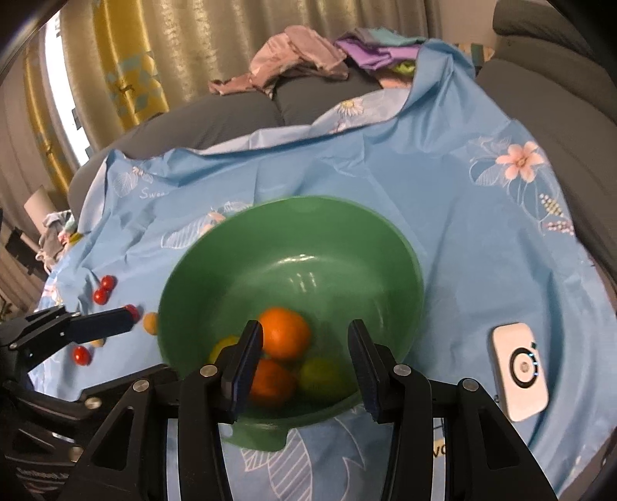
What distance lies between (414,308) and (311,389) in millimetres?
90

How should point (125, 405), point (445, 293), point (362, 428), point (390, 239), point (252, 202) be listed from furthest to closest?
1. point (252, 202)
2. point (445, 293)
3. point (390, 239)
4. point (362, 428)
5. point (125, 405)

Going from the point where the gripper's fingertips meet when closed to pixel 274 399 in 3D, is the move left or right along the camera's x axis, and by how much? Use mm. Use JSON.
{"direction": "left", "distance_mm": 24}

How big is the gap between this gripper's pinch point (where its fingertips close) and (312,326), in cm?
8.9

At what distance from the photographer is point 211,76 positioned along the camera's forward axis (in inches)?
27.43

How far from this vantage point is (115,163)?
0.45m

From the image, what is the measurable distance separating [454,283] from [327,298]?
0.467 ft

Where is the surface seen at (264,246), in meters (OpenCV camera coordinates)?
(-0.046, -0.019, 0.253)

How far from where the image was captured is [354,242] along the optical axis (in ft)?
0.74

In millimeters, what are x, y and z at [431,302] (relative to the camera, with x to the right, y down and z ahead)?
(125, 38, 213)

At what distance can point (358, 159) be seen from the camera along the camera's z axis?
0.41 metres

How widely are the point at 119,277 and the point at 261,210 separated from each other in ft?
1.01

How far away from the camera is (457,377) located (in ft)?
0.52

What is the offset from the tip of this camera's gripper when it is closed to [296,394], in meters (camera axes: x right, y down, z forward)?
(-0.009, 0.060, 0.029)

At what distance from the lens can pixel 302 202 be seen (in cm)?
23.3

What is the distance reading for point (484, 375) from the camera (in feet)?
0.50

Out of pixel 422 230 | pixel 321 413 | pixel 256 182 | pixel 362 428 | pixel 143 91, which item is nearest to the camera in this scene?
pixel 321 413

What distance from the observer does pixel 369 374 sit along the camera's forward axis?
7.7 centimetres

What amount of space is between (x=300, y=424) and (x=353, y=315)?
0.13 m

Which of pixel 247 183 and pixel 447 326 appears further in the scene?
pixel 247 183

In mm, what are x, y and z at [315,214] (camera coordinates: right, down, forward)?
(8, -50, 235)

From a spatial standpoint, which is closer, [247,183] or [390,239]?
[390,239]

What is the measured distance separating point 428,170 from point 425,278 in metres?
0.28

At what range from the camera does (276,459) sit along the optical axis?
0.14m

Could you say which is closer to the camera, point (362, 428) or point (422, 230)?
point (362, 428)

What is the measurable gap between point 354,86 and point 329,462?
2.260 ft

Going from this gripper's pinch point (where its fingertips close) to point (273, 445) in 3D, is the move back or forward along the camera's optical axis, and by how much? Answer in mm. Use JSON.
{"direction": "back", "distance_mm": 33}
